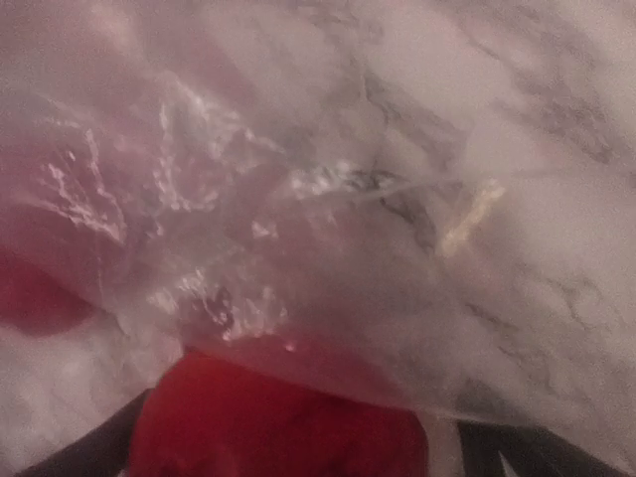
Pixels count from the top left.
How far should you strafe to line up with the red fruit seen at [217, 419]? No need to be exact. Approximately 2 cm left.
